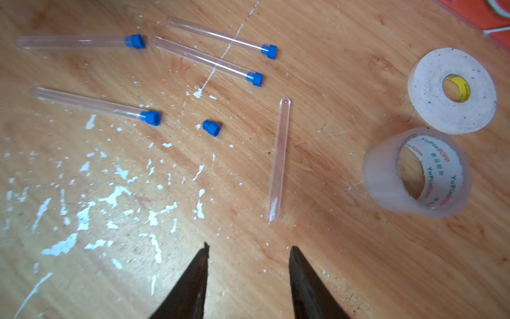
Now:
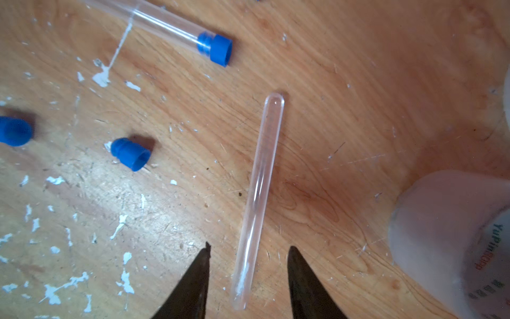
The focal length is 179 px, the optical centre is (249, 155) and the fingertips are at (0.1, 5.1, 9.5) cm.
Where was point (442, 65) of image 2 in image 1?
[371, 84]
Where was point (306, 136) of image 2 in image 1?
[304, 120]
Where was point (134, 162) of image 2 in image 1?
[215, 130]
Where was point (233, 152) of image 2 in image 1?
[264, 129]
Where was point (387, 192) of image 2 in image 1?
[356, 151]
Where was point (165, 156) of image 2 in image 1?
[227, 132]
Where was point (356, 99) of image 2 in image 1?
[328, 101]
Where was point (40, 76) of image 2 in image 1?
[168, 93]
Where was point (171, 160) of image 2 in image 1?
[230, 133]
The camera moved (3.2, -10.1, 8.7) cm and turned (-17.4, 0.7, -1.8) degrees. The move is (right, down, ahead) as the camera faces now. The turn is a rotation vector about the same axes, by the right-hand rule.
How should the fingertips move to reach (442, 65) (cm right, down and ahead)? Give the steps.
Same point in image 1: (371, 84)
Lens distortion: small, but non-square pixels can throw off triangulation
Depth by eye ≈ 13.8 cm
Right of the camera ≈ 14.9 cm
Down from the camera ≈ -6.5 cm
Offset = (right, down, depth) - fingertips = (14.9, -6.5, 13.8) - (0.1, 5.1, 9.5) = (14.8, -11.6, 4.3) cm
Is that point where the fingertips would close? no
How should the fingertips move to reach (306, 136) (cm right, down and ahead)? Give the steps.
Same point in image 1: (304, 120)
Lens distortion: small
With the camera's turn undone = (304, 120) rotated by (17.4, -0.7, 1.8) degrees = (310, 60)
Disparity in y = 60 - 136 = -76 px
Pixels from centre = 60 - 155 = -95 px
Depth = (focal length × move down - pixels from centre × move ahead) / disparity = (179 × (-10.1) - (-95) × 8.7) / (-76) = (-1807.9 - (-826.5)) / (-76) = -981.4 / (-76) = 12.9 cm
Right of the camera = (x - centre x) × depth / focal length = (306 - 249) × 12.9 / 179 = 4.1 cm
Down from the camera = (y - centre y) × depth / focal length = (136 - 155) × 12.9 / 179 = -1.4 cm
Offset = (right, down, depth) - fingertips = (4.1, -1.4, 12.9) - (0.1, 5.1, 9.5) = (4.0, -6.5, 3.4) cm
Is that point where the fingertips would close? no
